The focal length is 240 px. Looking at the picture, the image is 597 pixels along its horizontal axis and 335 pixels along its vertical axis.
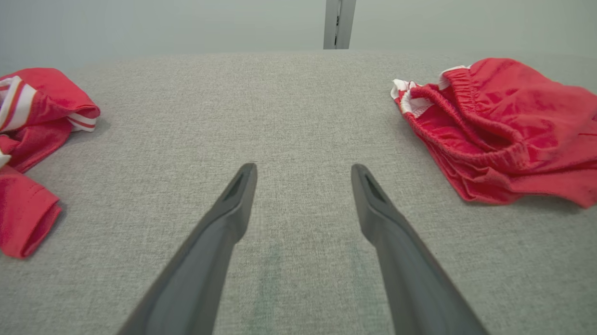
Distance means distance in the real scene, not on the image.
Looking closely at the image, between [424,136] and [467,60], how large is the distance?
243 millimetres

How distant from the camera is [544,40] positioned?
669 mm

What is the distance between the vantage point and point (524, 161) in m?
0.14

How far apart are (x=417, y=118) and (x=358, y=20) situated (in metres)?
0.53

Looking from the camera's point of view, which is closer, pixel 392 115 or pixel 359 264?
pixel 359 264

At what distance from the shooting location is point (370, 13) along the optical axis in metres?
0.58

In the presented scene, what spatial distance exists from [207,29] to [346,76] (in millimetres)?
471

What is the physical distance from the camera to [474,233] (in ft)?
0.49

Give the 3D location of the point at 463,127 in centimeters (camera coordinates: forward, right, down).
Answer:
(17.9, 12.8, -3.1)

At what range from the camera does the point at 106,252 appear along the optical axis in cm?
13.8

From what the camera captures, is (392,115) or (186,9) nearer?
(392,115)

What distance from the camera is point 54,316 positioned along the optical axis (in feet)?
0.38

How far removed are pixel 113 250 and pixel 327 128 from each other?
0.583 ft

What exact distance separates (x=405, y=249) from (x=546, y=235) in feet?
0.52

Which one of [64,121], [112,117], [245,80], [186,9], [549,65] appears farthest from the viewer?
[186,9]

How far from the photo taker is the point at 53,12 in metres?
0.49

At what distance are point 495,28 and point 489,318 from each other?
840mm

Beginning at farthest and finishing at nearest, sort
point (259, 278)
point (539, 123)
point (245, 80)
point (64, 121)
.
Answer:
point (245, 80), point (64, 121), point (539, 123), point (259, 278)

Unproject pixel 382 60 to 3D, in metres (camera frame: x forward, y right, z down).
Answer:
(0.323, 0.118, -0.151)

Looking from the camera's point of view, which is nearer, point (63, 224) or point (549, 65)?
point (63, 224)

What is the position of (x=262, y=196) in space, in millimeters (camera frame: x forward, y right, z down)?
(163, -25, 20)

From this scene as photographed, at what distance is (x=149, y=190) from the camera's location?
0.543 feet

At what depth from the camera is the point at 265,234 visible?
0.484 feet
